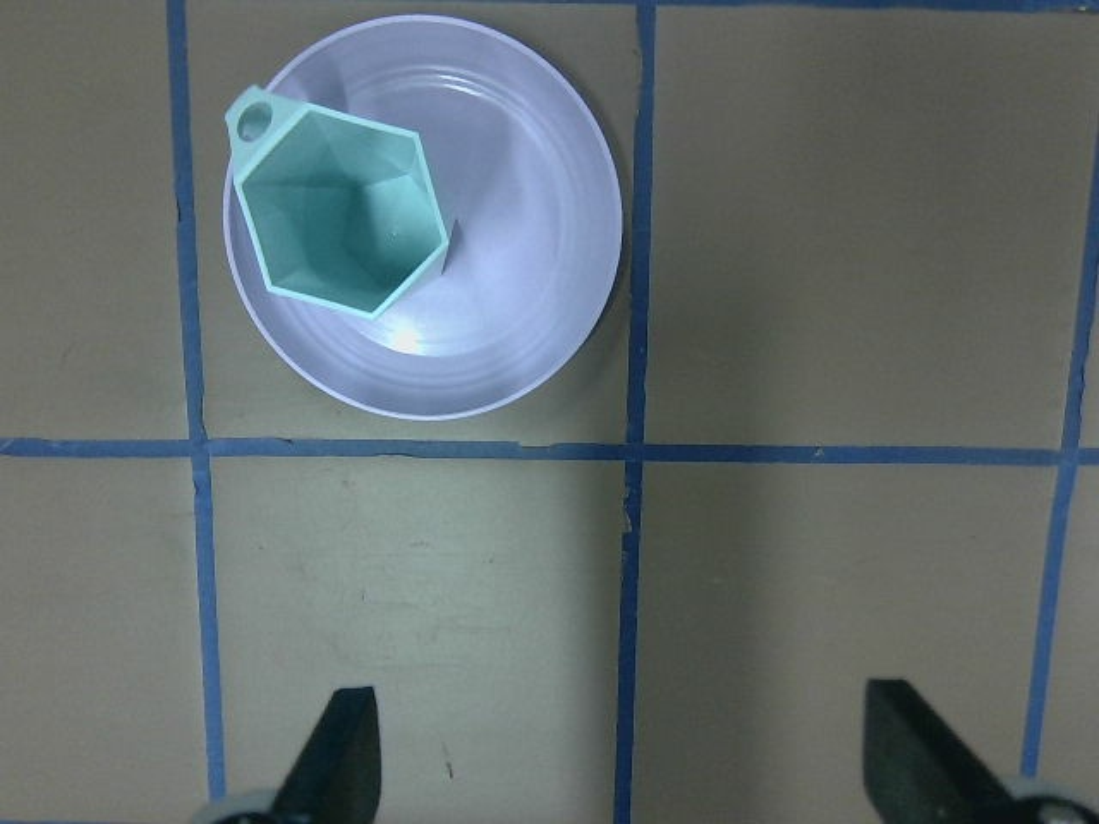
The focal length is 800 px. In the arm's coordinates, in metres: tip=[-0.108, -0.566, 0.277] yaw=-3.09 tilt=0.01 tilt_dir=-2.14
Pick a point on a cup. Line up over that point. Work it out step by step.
Cup: pixel (335, 213)
Where the gripper would land: (578, 462)
Offset right in the picture ≈ -0.122 m
Offset up in the picture ≈ 0.135 m
Picture right, in the arm's axes = (cos(yaw), sin(yaw)) = (cos(-3.09), sin(-3.09)) = (-0.999, -0.052)
Picture up, in the arm's axes = (-sin(yaw), cos(yaw)) = (0.052, -0.999)
Move = offset right · picture right + offset up · picture up = -0.122 · (-0.999, -0.052) + 0.135 · (0.052, -0.999) = (0.129, -0.129) m
New position = tip + move = (-0.108, -0.566) + (0.129, -0.129) = (0.021, -0.695) m
Length of the move = √(0.129² + (-0.129)²) = 0.182 m
Lined up before the move (within 0.02 m)? 0.182 ≥ 0.02, so no
